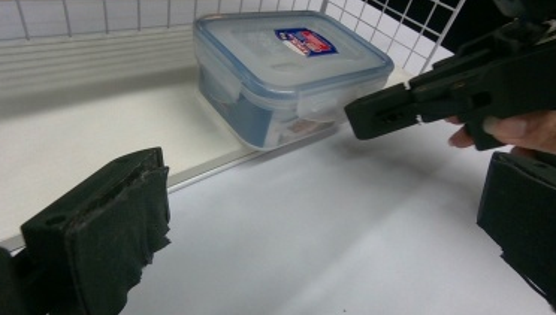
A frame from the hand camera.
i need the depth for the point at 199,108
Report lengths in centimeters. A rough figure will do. 22
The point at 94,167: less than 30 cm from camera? yep
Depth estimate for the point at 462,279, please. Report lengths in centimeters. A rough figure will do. 19
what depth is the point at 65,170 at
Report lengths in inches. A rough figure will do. 7
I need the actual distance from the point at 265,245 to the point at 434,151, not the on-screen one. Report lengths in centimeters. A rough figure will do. 18
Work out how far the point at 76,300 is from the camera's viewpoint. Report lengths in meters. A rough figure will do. 0.06
